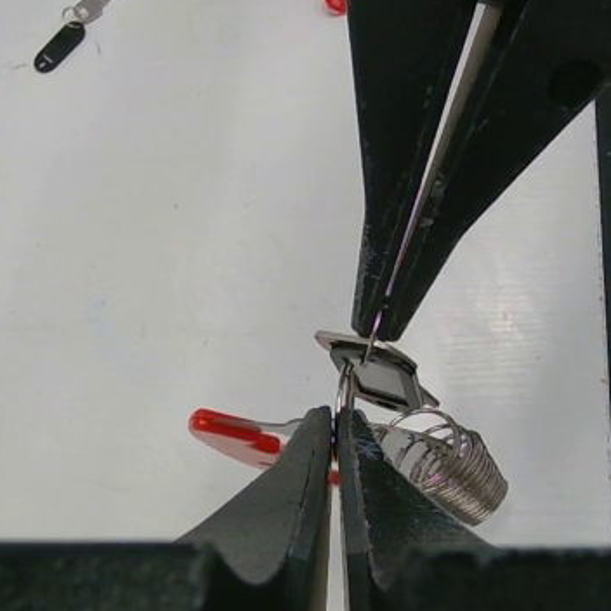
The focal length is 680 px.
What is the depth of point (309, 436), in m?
0.125
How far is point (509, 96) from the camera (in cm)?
10.6
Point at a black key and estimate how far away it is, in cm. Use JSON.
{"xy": [63, 44], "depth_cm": 50.7}
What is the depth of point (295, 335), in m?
0.391
